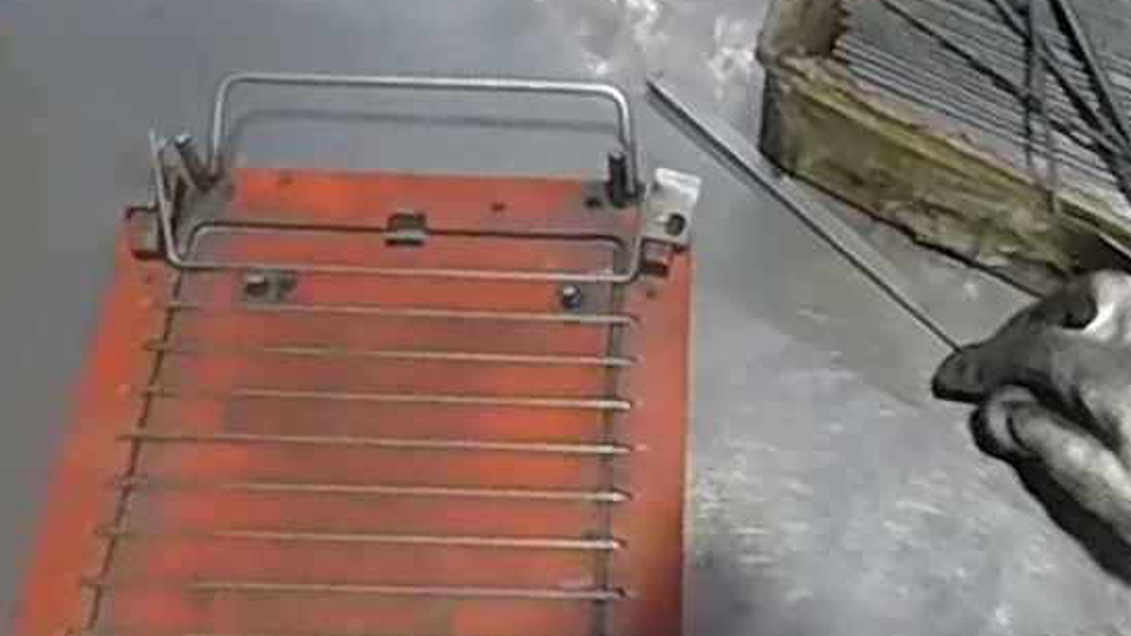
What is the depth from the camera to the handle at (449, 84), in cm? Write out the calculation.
Opposite edges: (208, 119), (638, 143)
True size across the view ≈ 18.9 cm
Apparent size = √((638 - 208)² + (143 - 119)²) = 431 px
Focal length ≈ 1310 px
Depth = focal length × true size / apparent size = 1310 × 18.9 / 431 = 57.4 cm
